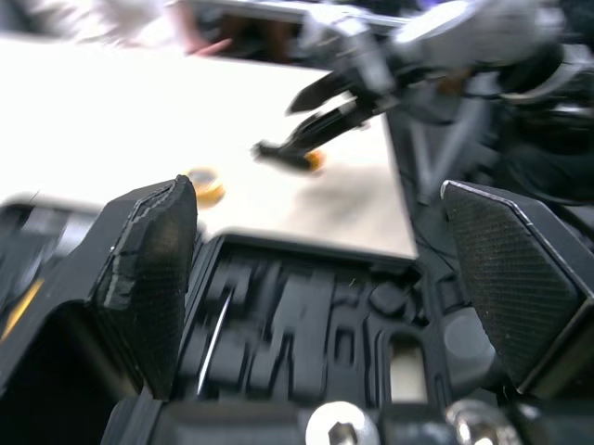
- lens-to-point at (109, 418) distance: 0.070 m
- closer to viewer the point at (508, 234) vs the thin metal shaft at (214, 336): the point at (508, 234)
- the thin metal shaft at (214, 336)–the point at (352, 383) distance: 0.105 m
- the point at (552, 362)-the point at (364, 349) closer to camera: the point at (552, 362)
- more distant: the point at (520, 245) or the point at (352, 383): the point at (352, 383)
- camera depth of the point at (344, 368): 0.263 m
